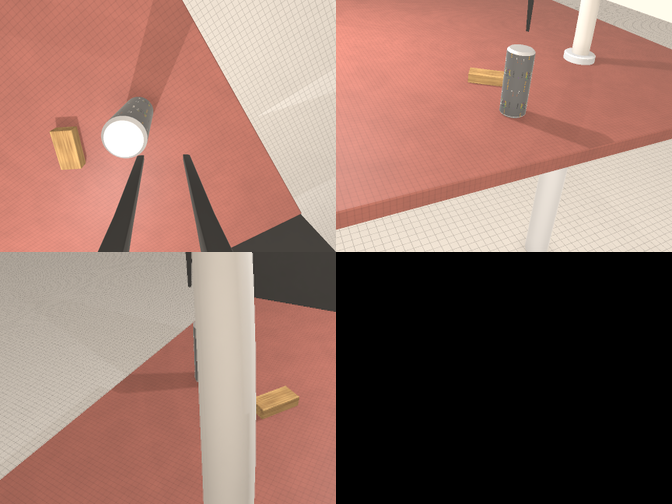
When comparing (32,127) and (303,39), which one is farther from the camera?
(303,39)

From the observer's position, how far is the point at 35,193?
37.4cm

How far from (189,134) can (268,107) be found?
1.006m

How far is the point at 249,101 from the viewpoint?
1.106m

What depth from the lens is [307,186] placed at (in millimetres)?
1344

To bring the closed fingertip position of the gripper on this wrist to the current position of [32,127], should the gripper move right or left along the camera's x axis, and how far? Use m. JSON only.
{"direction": "left", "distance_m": 0.254}

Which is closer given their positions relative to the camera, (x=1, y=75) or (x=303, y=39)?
(x=1, y=75)

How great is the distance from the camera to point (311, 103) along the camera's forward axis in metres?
1.121

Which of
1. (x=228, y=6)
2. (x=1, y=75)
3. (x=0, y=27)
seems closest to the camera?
(x=0, y=27)

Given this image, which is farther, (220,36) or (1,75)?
(220,36)

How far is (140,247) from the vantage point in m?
0.437

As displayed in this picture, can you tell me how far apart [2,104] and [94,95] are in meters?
0.167

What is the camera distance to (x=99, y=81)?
0.985 ft

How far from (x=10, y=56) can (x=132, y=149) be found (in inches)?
10.85

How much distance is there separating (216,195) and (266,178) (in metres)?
0.117

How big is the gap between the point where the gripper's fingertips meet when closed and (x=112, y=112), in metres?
0.207

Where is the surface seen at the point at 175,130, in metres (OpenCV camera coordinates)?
(0.015, 0.010, 0.335)

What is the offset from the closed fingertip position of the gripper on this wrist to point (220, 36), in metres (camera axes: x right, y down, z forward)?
(0.302, -0.538, 0.831)

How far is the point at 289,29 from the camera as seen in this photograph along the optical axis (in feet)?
3.193

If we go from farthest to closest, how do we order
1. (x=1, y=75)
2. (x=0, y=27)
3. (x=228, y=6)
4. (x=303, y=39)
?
1. (x=303, y=39)
2. (x=228, y=6)
3. (x=1, y=75)
4. (x=0, y=27)

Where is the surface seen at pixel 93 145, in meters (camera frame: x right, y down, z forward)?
(-0.148, 0.038, 0.340)

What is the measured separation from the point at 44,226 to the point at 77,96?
0.335 metres

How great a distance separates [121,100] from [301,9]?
1197 millimetres

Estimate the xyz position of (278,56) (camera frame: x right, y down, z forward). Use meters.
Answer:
(0.660, -0.416, 1.020)

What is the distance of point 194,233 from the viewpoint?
427 mm

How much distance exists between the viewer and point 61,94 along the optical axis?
1.003 feet
